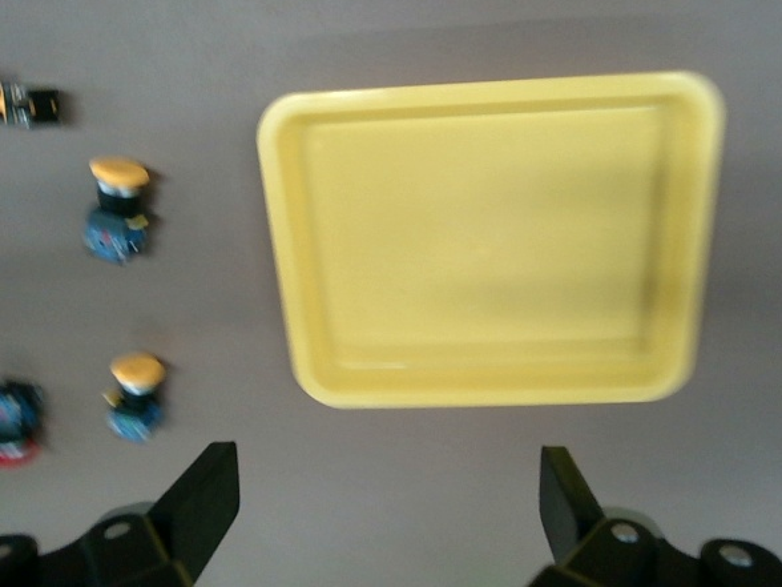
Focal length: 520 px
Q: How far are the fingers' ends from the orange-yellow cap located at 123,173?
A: The orange-yellow cap located at 123,173 is 355mm away.
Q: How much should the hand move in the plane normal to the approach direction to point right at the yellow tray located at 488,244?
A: The gripper should go 63mm right and 50mm up.
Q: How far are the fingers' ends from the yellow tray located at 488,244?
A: The yellow tray located at 488,244 is 283mm away.
